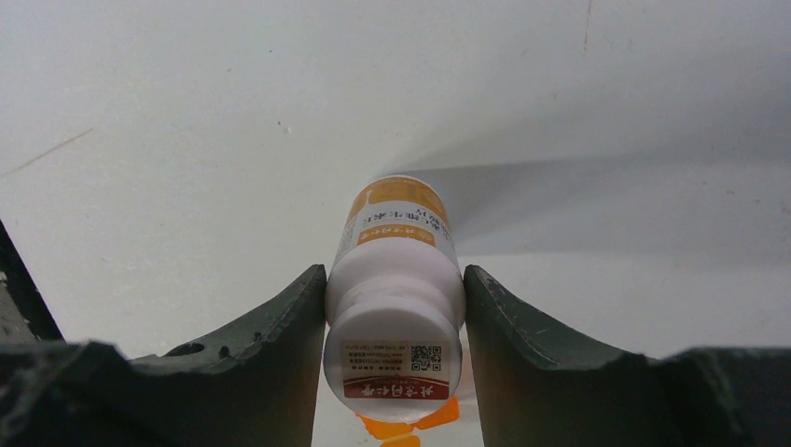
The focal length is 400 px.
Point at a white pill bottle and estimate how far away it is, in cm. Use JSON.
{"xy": [394, 302], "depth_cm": 10.9}
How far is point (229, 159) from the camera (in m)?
0.201
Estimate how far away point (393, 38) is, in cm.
17.5
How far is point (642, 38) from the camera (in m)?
0.170
